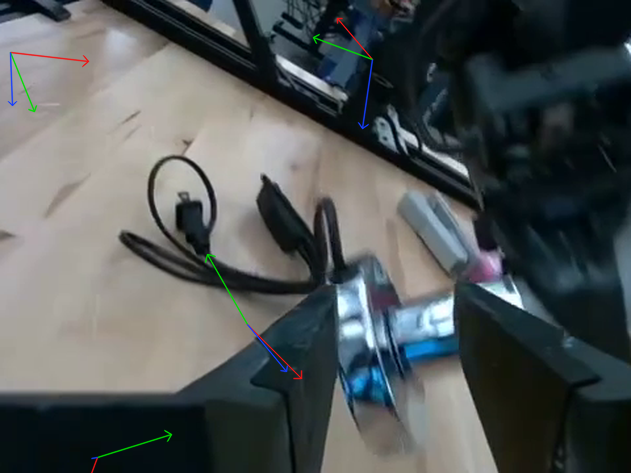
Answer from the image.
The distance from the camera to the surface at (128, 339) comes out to 9 inches.
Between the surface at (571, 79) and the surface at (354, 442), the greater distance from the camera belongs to the surface at (354, 442).
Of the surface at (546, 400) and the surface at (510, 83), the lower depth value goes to the surface at (546, 400).
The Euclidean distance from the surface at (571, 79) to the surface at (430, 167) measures 20 inches.
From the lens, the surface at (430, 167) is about 25 inches away.
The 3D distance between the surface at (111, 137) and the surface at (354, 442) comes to 12 inches.
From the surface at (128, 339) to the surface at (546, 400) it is 9 inches.
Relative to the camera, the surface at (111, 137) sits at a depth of 14 inches.
